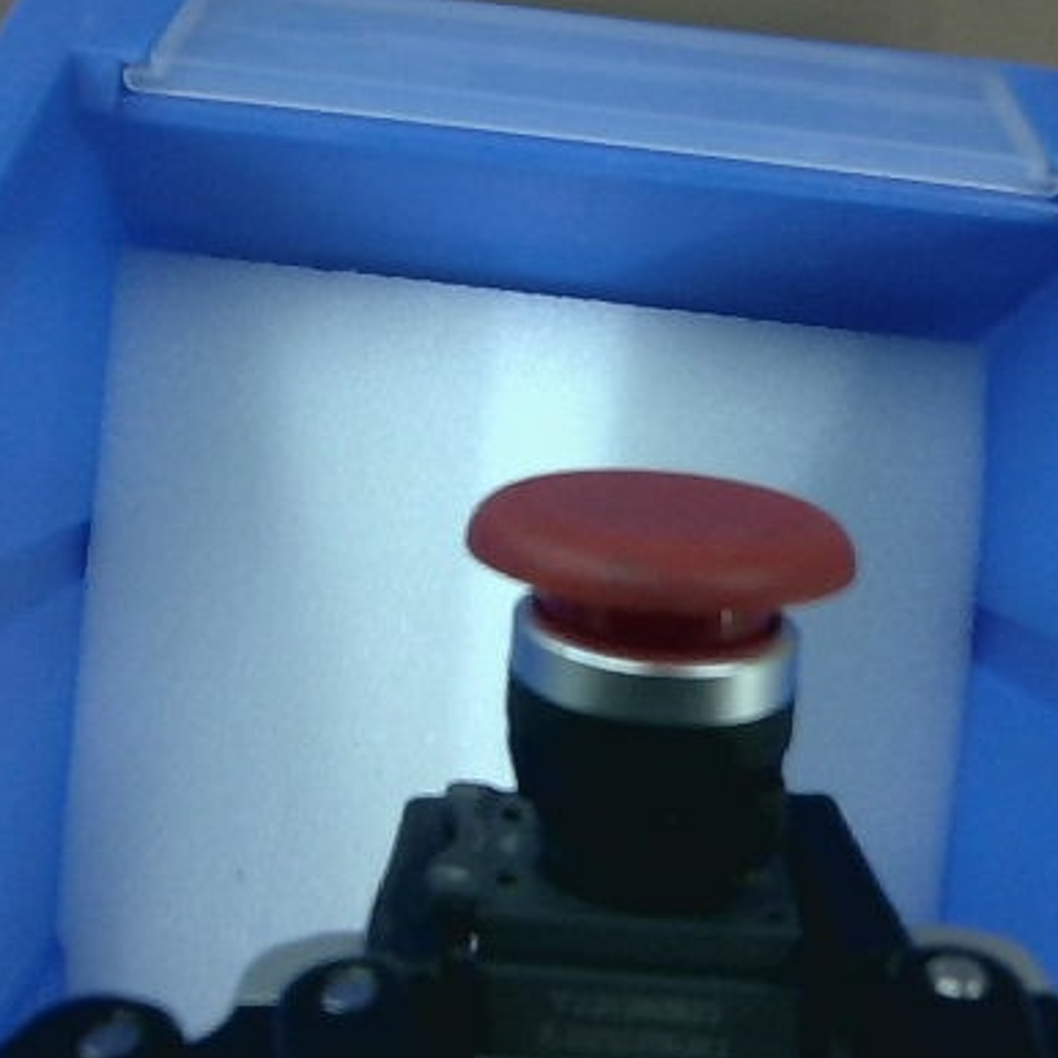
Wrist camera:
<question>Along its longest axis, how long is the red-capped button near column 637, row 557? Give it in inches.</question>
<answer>about 1.6 in</answer>
